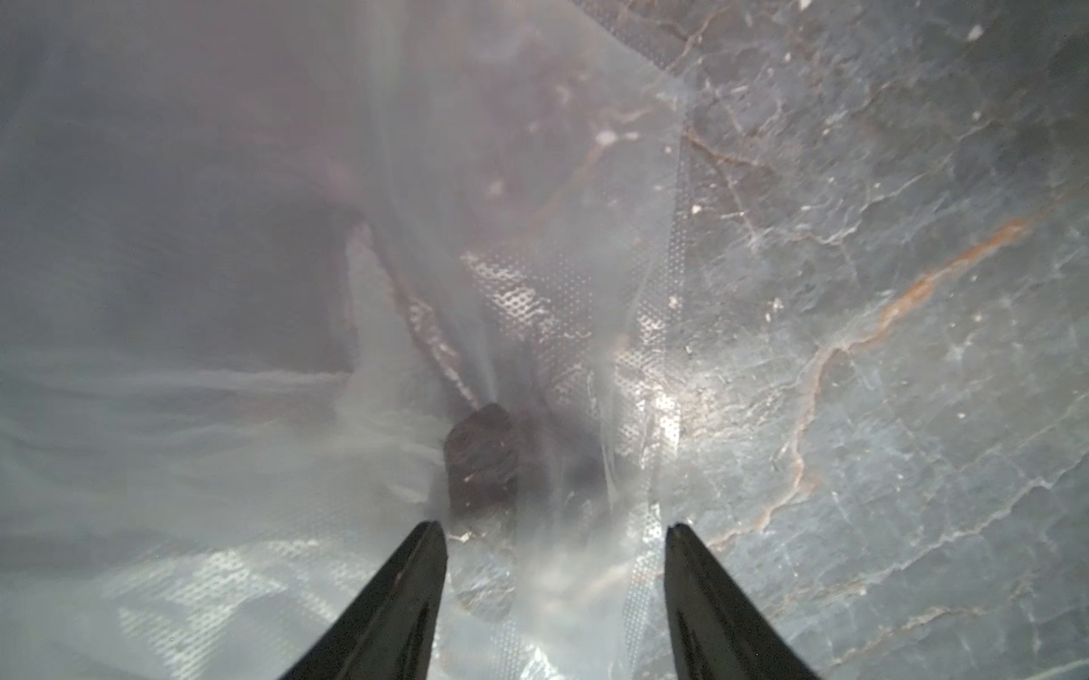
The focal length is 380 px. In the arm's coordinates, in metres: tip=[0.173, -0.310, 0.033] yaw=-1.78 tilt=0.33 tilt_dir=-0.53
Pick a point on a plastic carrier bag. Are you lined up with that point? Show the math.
Plastic carrier bag: pixel (531, 282)
Going straight down, the gripper lands at: (540, 495)
Gap right in the picture ≈ -0.001 m
Gap up in the picture ≈ 0.060 m
Picture right, in the arm's axes = (cos(yaw), sin(yaw)) = (cos(-1.78), sin(-1.78)) = (-0.208, -0.978)
Picture up, in the arm's axes = (-sin(yaw), cos(yaw)) = (0.978, -0.208)
Move = gap right × picture right + gap up × picture up = -0.001 × (-0.208, -0.978) + 0.060 × (0.978, -0.208) = (0.059, -0.012) m
New position = tip + move = (0.173, -0.310) + (0.059, -0.012) = (0.232, -0.322) m
Distance to move = √(0.059² + (-0.012)²) = 0.060 m
Lined up (within 0.02 m)? 0.060 ≥ 0.02, so no
